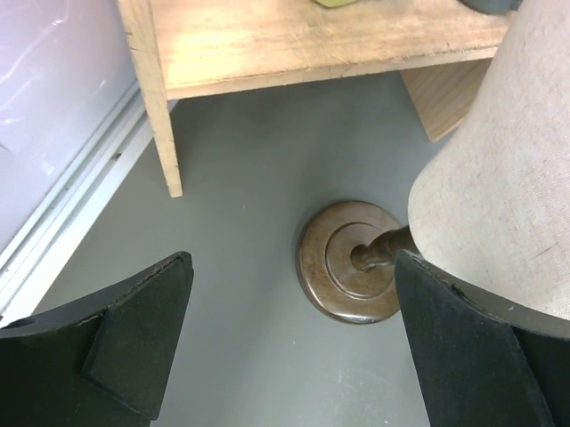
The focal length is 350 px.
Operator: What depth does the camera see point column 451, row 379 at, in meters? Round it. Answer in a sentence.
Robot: From where the picture was taken, point column 451, row 379 is about 0.09 m away.
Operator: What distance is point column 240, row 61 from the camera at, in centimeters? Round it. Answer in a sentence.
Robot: Point column 240, row 61 lies at roughly 24 cm from the camera.
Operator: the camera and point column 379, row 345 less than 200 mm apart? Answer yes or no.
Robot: No.
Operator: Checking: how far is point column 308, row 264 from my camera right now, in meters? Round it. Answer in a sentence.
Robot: In camera coordinates, point column 308, row 264 has a depth of 0.41 m.
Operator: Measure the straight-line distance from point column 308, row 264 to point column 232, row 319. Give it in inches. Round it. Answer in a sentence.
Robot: The estimated distance from point column 232, row 319 to point column 308, row 264 is 4 in.
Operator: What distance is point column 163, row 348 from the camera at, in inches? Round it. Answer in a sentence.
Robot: From the lens, point column 163, row 348 is about 5 in away.
